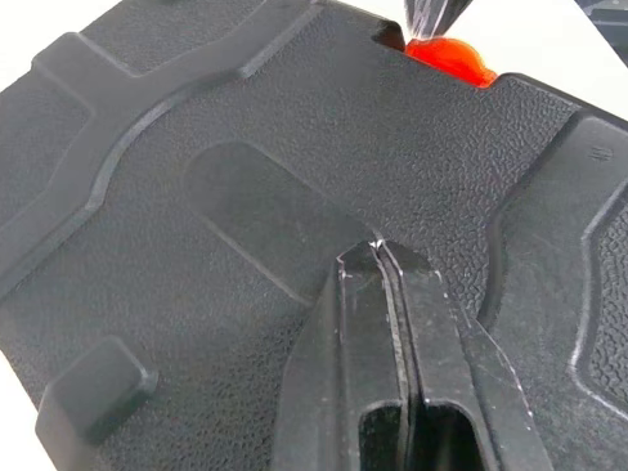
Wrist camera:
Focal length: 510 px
The orange latch located at (451, 57) is how far from the camera?
1: 13.0 cm
2: 6.2 cm
Answer: 1
Out of pixel (619, 283) and pixel (130, 162), which one is the farther away?
1: pixel (619, 283)
2: pixel (130, 162)
Answer: 2
Can you tell how far pixel (193, 138) is from the camera?
1: 13.7 cm
2: 3.3 cm
3: 6.7 cm
Answer: 1
What distance is pixel (384, 81) from the camera at?
1: 2.8 cm
2: 28.4 cm
3: 6.1 cm
4: 13.2 cm
Answer: 4
Find the distance between pixel (164, 9) and the camera.
1: 29.2 cm
2: 17.4 cm
Answer: 2
Quick one: depth of pixel (429, 34)?
1: 6.1 cm
2: 12.8 cm
Answer: 2
